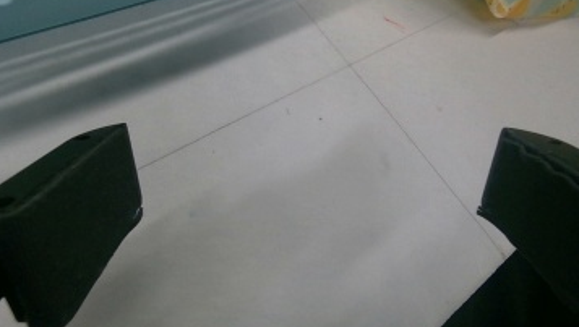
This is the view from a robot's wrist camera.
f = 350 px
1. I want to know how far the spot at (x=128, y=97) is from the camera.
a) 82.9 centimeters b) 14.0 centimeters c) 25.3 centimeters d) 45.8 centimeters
b
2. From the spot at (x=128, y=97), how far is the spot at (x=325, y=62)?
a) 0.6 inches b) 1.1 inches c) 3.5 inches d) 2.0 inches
c
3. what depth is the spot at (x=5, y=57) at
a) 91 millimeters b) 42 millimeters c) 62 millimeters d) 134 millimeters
d
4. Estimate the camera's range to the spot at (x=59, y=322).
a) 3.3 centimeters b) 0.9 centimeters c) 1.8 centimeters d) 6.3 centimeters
d
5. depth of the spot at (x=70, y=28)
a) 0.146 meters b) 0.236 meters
a
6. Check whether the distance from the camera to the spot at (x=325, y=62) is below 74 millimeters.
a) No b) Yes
a
